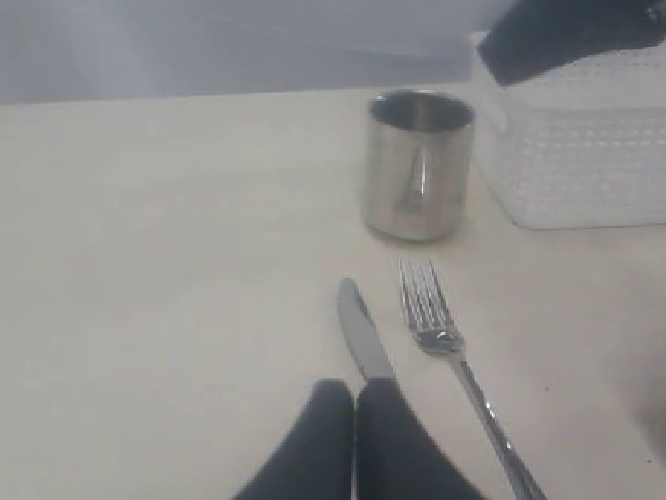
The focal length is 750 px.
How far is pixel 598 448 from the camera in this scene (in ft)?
1.118

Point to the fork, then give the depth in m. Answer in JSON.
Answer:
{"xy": [471, 390], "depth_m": 0.368}

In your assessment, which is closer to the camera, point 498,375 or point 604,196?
point 498,375

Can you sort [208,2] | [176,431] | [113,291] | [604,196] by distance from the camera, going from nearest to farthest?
1. [176,431]
2. [113,291]
3. [604,196]
4. [208,2]

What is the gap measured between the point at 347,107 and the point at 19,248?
0.308 m

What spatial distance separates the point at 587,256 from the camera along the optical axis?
475 millimetres

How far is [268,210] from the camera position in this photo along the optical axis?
1.678 ft

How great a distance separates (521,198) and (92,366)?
11.08 inches

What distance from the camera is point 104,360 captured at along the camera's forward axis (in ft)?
1.260

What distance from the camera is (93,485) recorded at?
12.60 inches

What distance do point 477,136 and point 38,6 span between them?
496 millimetres

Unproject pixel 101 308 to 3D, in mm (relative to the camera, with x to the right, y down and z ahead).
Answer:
(-127, 32, 419)

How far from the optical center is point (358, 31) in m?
0.885

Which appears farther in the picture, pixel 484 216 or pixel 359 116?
pixel 359 116

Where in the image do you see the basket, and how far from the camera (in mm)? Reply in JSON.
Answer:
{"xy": [654, 144], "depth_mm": 465}

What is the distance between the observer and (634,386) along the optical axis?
0.376m

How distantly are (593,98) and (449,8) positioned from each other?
0.336 meters

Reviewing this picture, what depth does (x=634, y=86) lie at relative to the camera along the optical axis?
608mm

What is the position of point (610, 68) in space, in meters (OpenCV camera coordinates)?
(0.222, -0.146, 0.597)
